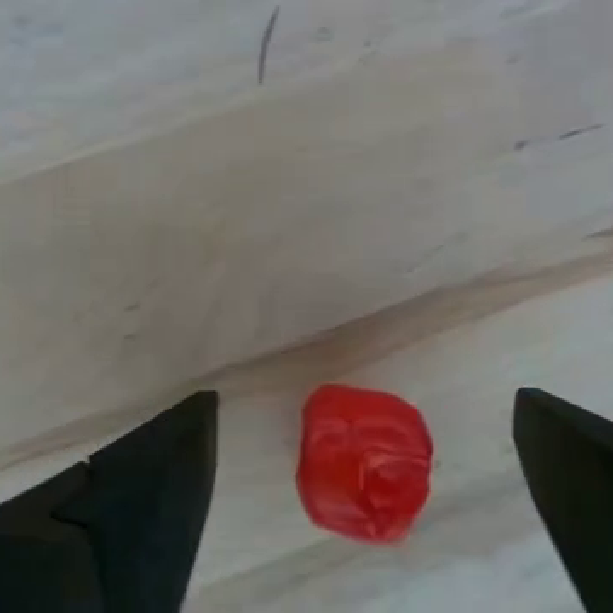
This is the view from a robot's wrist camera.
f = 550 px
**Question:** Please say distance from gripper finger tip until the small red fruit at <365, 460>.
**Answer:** 1.7cm

